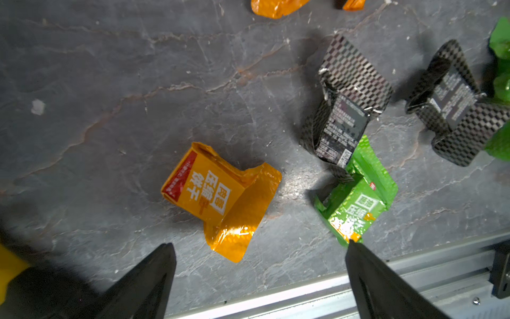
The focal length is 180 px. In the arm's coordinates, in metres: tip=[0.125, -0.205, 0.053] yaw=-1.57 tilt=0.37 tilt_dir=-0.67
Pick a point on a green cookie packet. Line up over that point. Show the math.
Green cookie packet: pixel (356, 202)
Going straight down, the gripper lands at: (246, 221)
Error right in the picture ≈ 0.083 m
Error up in the picture ≈ 0.010 m
Picture right, in the arm's axes = (cos(yaw), sin(yaw)) = (cos(-1.57), sin(-1.57)) = (0.001, -1.000)
Picture up, in the arm's axes = (-sin(yaw), cos(yaw)) = (1.000, 0.001)
Move = error right × picture right + error up × picture up = 0.083 × (0.001, -1.000) + 0.010 × (1.000, 0.001) = (0.010, -0.083) m
Target = tip + move = (0.125, -0.205) + (0.010, -0.083) = (0.135, -0.288) m
Distance to move = √(0.010² + (-0.083)²) = 0.084 m
Lined up already (within 0.02 m)? 0.084 ≥ 0.02, so no
